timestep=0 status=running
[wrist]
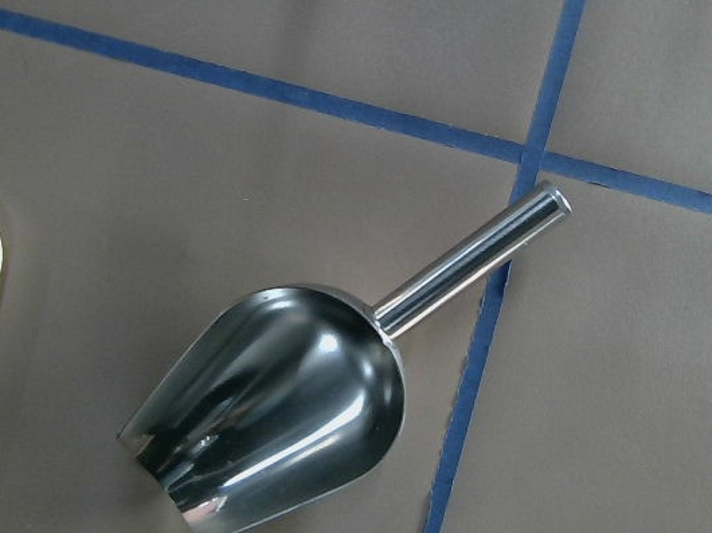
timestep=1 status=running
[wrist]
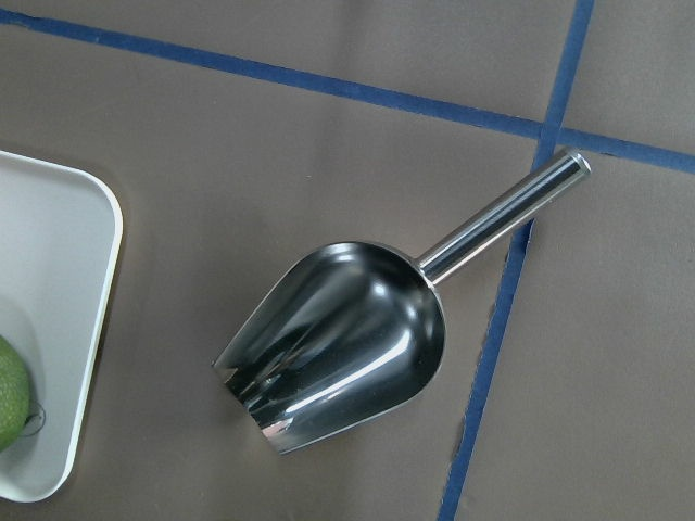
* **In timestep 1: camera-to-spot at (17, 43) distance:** 33 centimetres
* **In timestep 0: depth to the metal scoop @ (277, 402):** 29 centimetres
